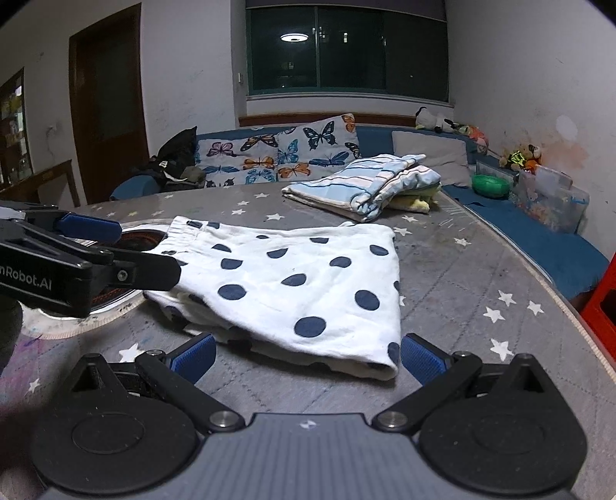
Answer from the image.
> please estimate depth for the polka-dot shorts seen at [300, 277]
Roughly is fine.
approximately 9in
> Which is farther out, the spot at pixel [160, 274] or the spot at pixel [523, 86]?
the spot at pixel [523, 86]
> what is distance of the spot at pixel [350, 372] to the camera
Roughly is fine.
approximately 7in
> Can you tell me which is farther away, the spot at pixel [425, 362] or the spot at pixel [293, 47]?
the spot at pixel [293, 47]
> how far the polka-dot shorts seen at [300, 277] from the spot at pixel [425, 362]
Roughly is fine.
approximately 6in
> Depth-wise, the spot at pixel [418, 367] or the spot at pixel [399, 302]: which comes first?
the spot at pixel [418, 367]
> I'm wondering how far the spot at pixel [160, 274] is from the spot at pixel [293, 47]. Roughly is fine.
approximately 115in
